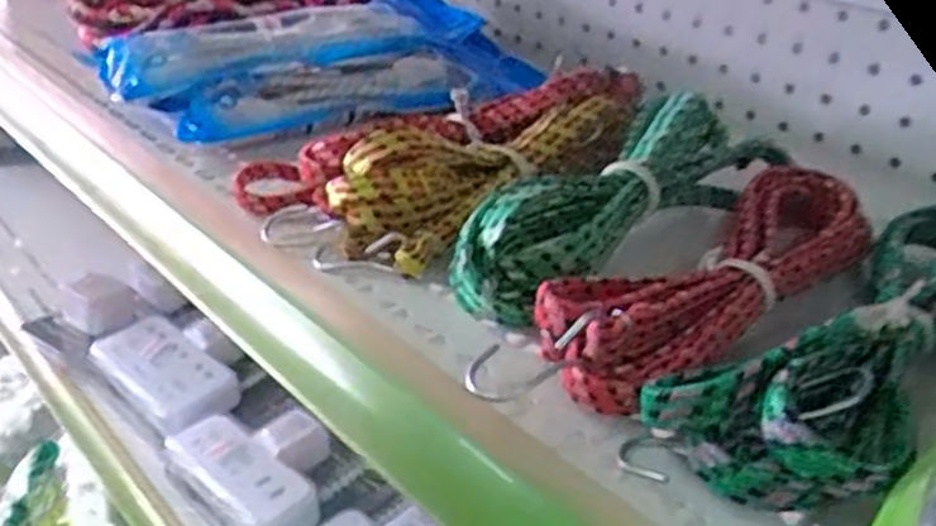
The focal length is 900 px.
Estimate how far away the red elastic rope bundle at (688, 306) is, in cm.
37.0
